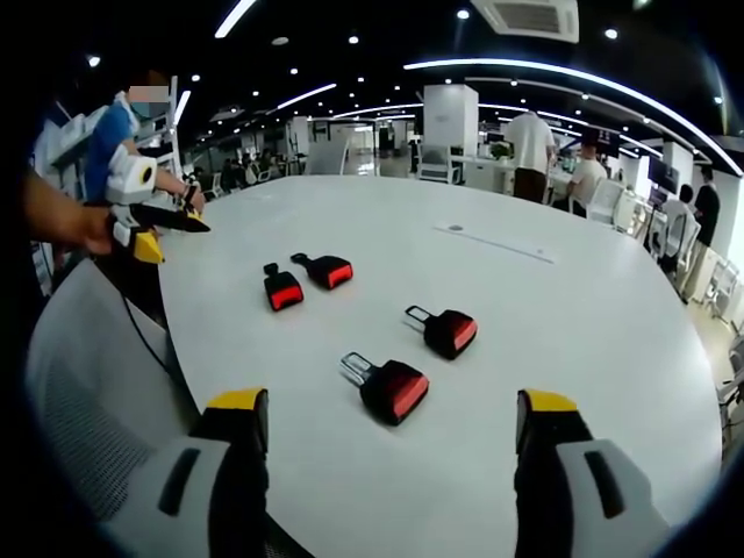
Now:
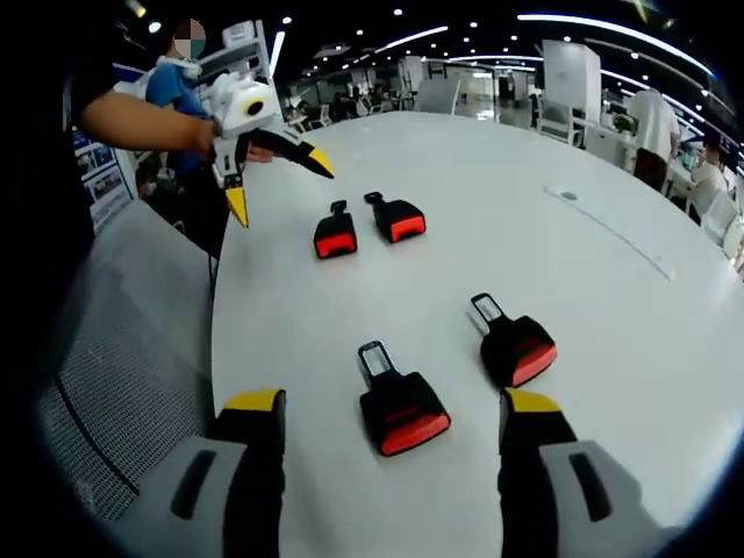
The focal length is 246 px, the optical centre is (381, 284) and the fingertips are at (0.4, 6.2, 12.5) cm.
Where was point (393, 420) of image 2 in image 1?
[391, 389]
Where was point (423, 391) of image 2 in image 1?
[402, 366]
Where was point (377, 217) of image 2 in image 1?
[308, 273]
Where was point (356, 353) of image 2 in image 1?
[338, 365]
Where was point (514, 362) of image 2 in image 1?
[452, 333]
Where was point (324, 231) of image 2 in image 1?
[274, 287]
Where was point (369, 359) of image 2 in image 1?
[352, 364]
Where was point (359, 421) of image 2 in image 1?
[361, 409]
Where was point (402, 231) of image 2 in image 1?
[336, 279]
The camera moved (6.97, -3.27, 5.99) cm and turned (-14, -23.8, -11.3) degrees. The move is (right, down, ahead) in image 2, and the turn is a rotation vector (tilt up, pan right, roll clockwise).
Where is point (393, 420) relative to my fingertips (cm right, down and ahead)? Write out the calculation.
Match in image 1: (391, 389)
Lens distortion: large, but it has little effect on this depth
Corrected for the turn = (391, 389) rotated by (14, 23.8, 11.3) degrees = (480, 339)
Parallax in x = 480 - 393 = 87 px
Pixels from centre = 480 - 381 = 99 px
Depth = (focal length × move right - pixels from centre × move ahead) / parallax = (246 × 6.97 - 99 × 5.99) / 87 = (1714.62 - 593.01) / 87 = 1121.61 / 87 = 12.9 cm
Right of the camera ≈ 0.7 cm
Down from the camera ≈ 8.1 cm
From the fingertips = (right, down, depth) - fingertips = (0.7, 8.1, 12.9) - (0.4, 6.2, 12.5) = (0.3, 1.9, 0.4) cm
Between the fingers? no
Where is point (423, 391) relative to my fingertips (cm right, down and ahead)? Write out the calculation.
Match in image 1: (402, 366)
Lens distortion: small
Corrected for the turn = (402, 366) rotated by (14, 23.8, 11.3) degrees = (498, 322)
Parallax in x = 498 - 423 = 75 px
Pixels from centre = 498 - 381 = 117 px
Depth = (focal length × move right - pixels from centre × move ahead) / parallax = (246 × 6.97 - 117 × 5.99) / 75 = (1714.62 - 700.83) / 75 = 1013.79 / 75 = 13.5 cm
Right of the camera ≈ 2.5 cm
Down from the camera ≈ 6.4 cm
From the fingertips = (right, down, depth) - fingertips = (2.5, 6.4, 13.5) - (0.4, 6.2, 12.5) = (2.1, 0.2, 1.0) cm
Between the fingers? maybe
